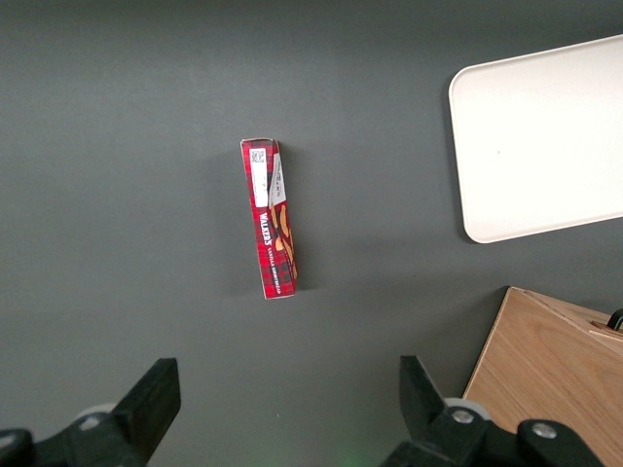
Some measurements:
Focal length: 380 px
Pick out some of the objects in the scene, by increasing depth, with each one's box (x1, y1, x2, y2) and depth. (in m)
1. red Walkers cookie box: [240, 138, 297, 299], 0.473 m
2. wooden box: [463, 287, 623, 467], 0.509 m
3. white plastic tray: [449, 35, 623, 243], 0.568 m

